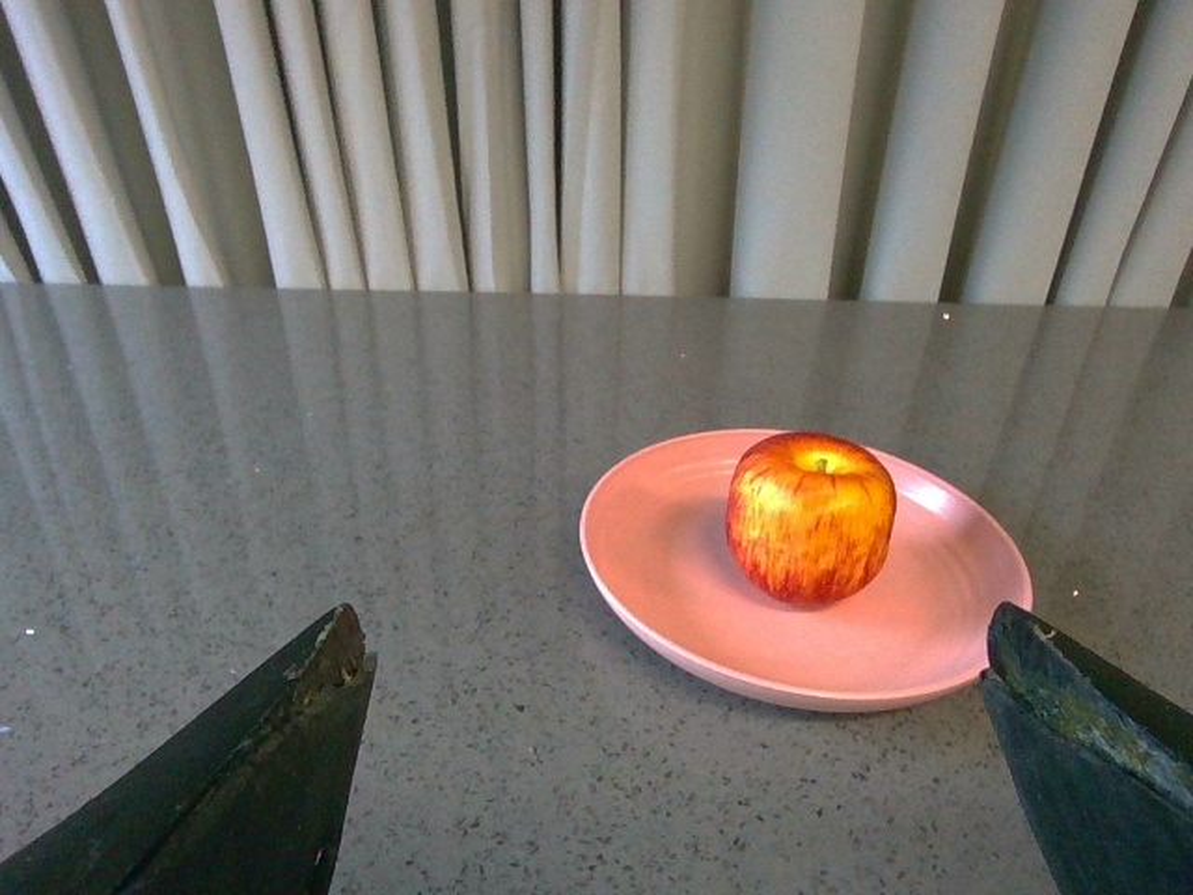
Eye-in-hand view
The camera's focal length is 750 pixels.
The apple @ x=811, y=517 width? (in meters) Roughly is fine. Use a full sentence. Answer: For the apple @ x=811, y=517, the width is 0.07 m.
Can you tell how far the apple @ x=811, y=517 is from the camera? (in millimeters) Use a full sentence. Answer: From the viewpoint of this photo, the apple @ x=811, y=517 is 290 mm away.
